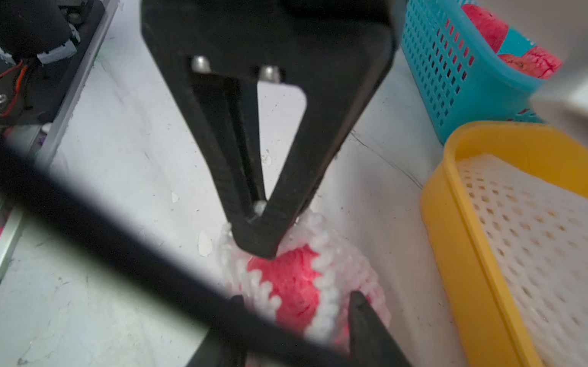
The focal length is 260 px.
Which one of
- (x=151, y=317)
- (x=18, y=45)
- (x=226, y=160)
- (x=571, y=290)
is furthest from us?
(x=18, y=45)

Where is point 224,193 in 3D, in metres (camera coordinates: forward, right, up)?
(0.087, -0.024, -0.003)

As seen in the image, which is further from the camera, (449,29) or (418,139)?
(418,139)

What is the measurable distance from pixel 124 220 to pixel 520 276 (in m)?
0.250

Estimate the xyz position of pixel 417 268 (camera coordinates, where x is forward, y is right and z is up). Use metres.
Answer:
(0.203, 0.095, -0.060)

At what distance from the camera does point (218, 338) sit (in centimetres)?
7.5

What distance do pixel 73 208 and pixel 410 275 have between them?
0.260 metres

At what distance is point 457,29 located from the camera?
0.192m

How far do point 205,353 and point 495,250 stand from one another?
154 millimetres

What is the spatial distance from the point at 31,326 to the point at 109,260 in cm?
4.8

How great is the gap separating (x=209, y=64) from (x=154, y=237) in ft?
0.557

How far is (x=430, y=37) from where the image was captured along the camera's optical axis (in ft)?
0.853

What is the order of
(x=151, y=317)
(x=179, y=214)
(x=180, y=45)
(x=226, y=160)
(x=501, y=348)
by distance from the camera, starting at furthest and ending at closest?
(x=179, y=214), (x=151, y=317), (x=501, y=348), (x=226, y=160), (x=180, y=45)

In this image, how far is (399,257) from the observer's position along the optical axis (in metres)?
0.206

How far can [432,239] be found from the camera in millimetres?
202

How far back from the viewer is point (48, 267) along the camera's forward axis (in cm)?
17.7

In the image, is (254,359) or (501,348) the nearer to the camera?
(254,359)

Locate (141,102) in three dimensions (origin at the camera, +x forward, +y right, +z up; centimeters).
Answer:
(25.4, -15.5, 7.7)

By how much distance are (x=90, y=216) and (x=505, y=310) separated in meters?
0.267

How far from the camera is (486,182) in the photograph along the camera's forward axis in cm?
17.2

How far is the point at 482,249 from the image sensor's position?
5.65 inches

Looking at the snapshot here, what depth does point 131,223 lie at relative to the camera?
196 millimetres

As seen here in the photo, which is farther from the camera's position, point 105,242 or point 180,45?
point 105,242
